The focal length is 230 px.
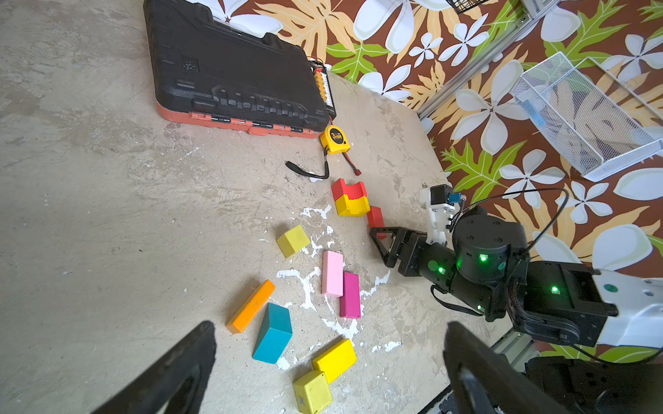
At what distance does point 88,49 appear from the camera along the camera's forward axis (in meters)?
0.30

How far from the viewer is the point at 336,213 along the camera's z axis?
1.400ft

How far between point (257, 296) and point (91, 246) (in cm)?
16.4

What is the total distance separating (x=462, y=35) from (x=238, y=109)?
0.71 m

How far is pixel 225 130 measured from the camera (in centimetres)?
36.4

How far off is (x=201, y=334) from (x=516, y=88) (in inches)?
31.06

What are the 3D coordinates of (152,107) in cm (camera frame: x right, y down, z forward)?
(-24.0, -12.2, 31.4)

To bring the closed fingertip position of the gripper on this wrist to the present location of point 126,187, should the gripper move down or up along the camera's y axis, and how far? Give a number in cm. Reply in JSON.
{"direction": "up", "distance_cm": 6.8}

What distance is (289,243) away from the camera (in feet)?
1.03

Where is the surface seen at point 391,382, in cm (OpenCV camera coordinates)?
(9.2, 25.1, 34.9)

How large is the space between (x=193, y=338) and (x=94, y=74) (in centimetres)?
37.8

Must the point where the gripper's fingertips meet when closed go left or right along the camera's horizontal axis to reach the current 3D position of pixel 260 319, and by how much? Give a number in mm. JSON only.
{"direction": "left", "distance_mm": 85}

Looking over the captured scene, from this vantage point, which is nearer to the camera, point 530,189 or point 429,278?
point 429,278

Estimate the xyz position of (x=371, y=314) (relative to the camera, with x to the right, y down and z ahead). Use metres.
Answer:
(0.067, 0.168, 0.379)

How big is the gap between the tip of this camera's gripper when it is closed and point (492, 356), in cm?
5.6

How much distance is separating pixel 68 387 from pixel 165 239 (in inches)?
4.99

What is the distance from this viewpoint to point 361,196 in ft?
1.46

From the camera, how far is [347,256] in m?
0.40

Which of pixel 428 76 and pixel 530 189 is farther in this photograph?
pixel 428 76

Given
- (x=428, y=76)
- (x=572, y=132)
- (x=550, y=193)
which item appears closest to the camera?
(x=572, y=132)

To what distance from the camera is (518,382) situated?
64 mm

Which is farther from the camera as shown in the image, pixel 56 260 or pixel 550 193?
pixel 550 193

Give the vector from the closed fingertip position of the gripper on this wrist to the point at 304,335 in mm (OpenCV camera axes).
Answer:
(-33, 111, 211)

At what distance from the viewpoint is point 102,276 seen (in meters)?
0.22

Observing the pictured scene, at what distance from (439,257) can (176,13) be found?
502 mm

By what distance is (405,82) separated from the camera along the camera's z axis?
784 millimetres

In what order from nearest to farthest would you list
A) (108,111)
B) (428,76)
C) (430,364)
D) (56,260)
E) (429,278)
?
1. (56,260)
2. (108,111)
3. (429,278)
4. (430,364)
5. (428,76)
